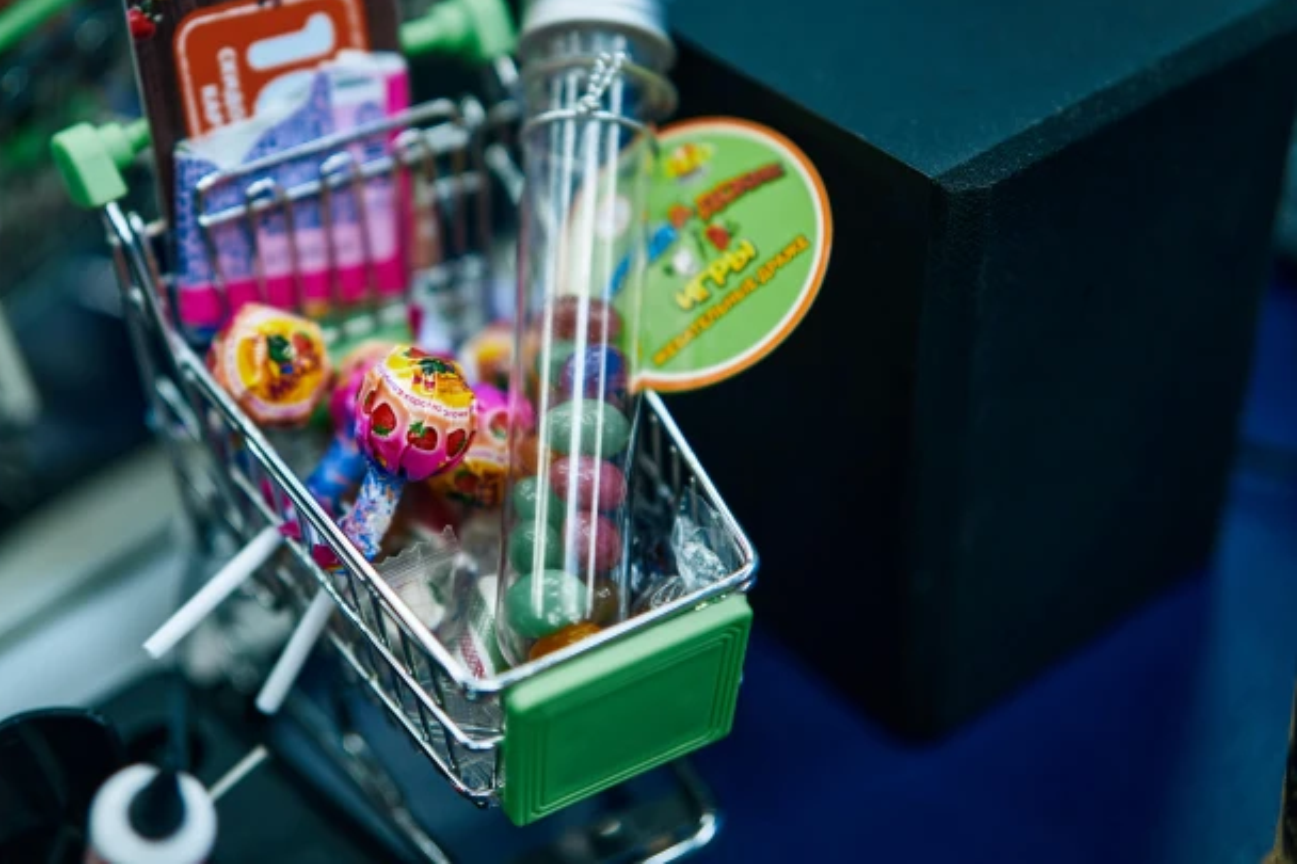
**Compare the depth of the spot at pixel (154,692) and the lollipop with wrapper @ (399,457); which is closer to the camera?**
The lollipop with wrapper @ (399,457).

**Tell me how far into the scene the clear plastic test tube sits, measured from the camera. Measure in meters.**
It's 0.491 m away.

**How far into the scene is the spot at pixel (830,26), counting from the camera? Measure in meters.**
It's 0.490 m away.

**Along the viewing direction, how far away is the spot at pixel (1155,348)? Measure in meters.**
It's about 0.503 m away.

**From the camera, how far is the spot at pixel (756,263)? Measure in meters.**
0.481 m, roughly.

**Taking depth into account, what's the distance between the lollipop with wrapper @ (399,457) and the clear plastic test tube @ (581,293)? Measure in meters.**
roughly 0.061 m

